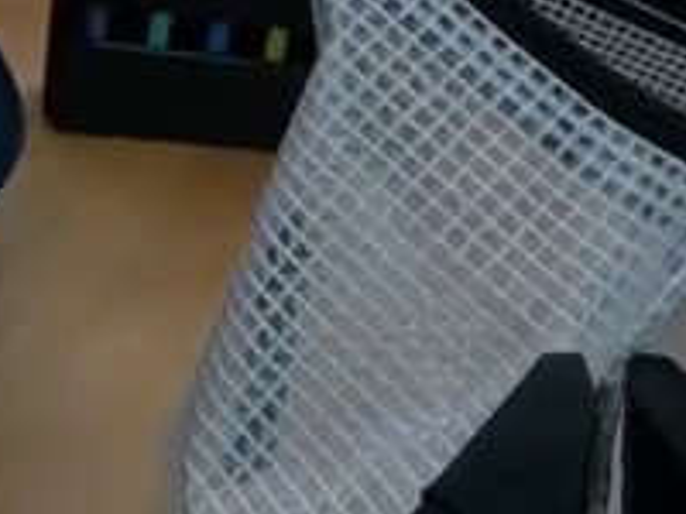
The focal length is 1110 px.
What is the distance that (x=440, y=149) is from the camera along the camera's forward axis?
5.11 inches

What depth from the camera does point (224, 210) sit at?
18.12 inches

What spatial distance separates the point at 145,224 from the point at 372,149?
1.037 feet

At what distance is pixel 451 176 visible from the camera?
12.9 cm

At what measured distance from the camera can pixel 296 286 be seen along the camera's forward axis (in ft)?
0.47

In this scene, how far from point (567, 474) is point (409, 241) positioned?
0.06 m

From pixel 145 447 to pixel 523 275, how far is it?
0.815 ft

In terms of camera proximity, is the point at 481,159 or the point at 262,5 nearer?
the point at 481,159

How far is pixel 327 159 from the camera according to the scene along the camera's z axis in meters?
0.14

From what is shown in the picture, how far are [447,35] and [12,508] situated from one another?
23.8 centimetres

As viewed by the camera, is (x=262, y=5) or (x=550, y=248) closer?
(x=550, y=248)

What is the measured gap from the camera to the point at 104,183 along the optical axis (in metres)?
0.46

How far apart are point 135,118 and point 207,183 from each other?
42mm

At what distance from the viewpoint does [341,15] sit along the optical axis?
0.14 meters

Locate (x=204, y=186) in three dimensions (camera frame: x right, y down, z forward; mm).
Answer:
(-56, -30, 471)

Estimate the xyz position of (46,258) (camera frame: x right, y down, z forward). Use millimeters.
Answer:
(-104, 0, 412)

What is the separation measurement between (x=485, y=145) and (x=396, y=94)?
15 millimetres

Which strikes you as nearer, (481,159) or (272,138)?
(481,159)

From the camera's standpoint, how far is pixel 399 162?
0.437 feet

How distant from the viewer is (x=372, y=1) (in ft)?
0.45

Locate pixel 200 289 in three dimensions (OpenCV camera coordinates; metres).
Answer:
(-0.051, 0.011, 0.418)
